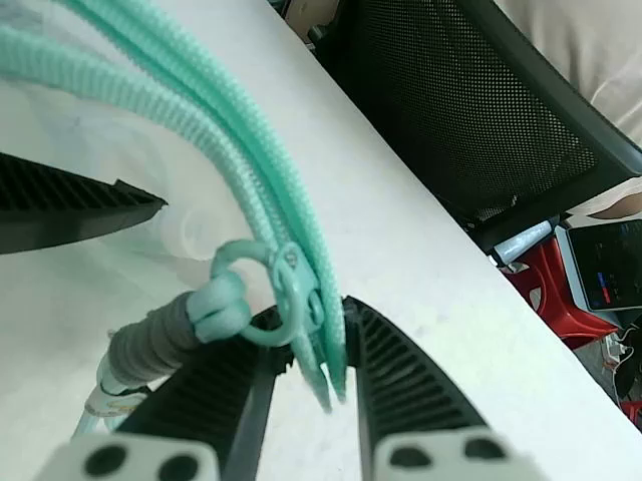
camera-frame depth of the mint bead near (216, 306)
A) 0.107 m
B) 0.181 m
A
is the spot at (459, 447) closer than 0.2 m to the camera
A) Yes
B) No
A
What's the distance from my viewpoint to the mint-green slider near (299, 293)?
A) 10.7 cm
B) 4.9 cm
A
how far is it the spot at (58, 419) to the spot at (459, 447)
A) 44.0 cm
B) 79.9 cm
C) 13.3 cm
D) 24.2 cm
D
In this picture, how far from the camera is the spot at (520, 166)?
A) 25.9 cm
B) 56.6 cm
B
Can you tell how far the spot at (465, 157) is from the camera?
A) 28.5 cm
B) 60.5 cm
B
